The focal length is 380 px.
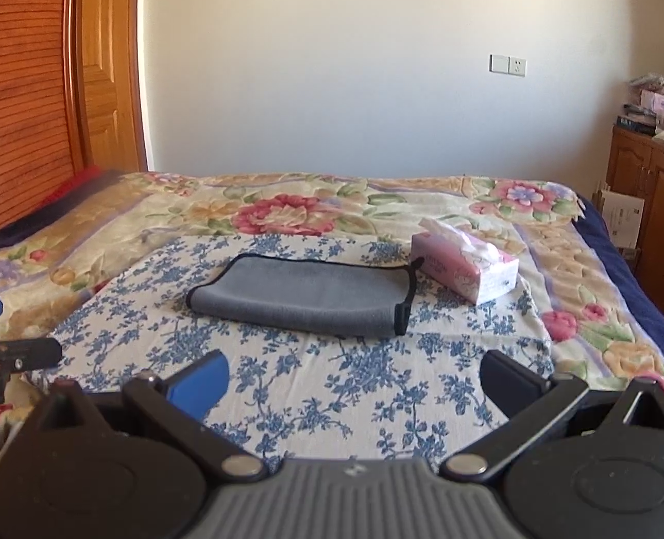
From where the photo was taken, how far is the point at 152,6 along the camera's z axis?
60.63 inches

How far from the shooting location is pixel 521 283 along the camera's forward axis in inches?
20.56

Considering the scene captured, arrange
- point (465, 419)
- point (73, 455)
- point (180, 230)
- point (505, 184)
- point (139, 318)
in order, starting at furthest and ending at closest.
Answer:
point (505, 184) > point (180, 230) > point (139, 318) > point (465, 419) > point (73, 455)

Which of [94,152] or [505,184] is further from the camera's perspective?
[94,152]

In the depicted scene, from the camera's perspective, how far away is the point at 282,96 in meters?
1.683

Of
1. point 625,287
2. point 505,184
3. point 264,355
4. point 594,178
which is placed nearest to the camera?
point 264,355

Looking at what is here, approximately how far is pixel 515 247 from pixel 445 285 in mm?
254

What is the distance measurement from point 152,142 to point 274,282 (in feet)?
6.029

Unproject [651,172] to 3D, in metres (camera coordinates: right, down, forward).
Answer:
(1.235, -0.376, 1.059)

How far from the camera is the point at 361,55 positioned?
4.976ft

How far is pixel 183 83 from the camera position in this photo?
5.689ft

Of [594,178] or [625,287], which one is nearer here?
[625,287]

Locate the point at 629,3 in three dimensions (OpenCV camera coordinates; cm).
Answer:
(136.9, -125.3, 102.7)

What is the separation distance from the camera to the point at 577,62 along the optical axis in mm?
1270

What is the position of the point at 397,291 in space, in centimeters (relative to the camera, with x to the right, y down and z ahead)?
(8.9, 3.0, 51.3)

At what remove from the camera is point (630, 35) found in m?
1.108

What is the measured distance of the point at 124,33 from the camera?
1510 millimetres

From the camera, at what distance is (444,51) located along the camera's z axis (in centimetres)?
142.3

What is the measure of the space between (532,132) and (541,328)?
1.423 meters

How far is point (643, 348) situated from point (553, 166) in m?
1.405

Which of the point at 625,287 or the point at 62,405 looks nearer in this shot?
the point at 62,405

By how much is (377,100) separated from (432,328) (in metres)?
1.420

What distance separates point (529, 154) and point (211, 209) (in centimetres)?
140.6
